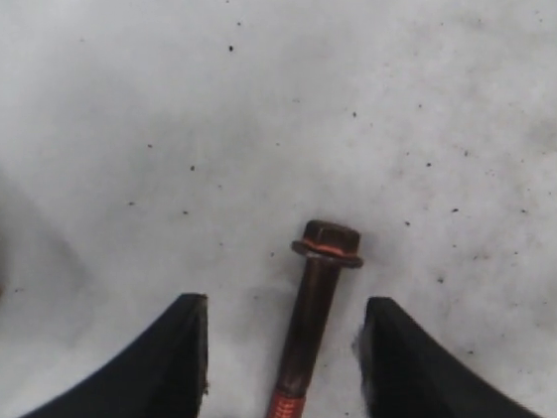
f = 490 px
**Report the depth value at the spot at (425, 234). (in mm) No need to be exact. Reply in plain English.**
The spot at (425, 234) sits about 148 mm away.

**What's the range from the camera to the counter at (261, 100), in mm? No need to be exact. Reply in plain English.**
Looks like 144 mm.

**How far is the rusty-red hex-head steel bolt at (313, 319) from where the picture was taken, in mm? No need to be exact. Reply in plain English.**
Roughly 137 mm.

